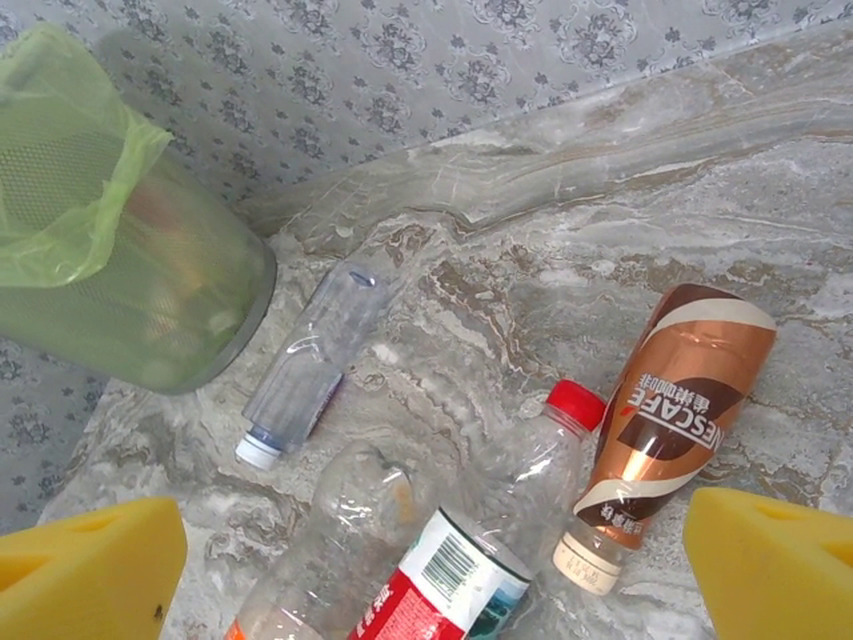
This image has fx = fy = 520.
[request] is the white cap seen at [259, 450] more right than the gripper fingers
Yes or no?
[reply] No.
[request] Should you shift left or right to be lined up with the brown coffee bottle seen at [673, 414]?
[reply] My answer: right.
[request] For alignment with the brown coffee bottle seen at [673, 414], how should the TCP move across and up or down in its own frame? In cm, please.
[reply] Go 11.8 cm to the right and 7.5 cm down.
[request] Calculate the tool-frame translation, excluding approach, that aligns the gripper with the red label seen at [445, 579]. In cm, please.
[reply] To line the gripper up with the red label seen at [445, 579] in its own frame, it should move 0.8 cm to the right and 15.7 cm down.
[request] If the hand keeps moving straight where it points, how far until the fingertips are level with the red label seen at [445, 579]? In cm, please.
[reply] Around 11.1 cm to go.
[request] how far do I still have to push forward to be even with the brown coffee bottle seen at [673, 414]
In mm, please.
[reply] Approx. 137 mm.
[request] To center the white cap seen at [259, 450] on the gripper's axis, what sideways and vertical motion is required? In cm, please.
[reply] To line the gripper up with the white cap seen at [259, 450] in its own frame, it should move 13.2 cm to the left and 19.3 cm down.
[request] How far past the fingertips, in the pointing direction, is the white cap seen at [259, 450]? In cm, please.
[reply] Something like 25.6 cm.
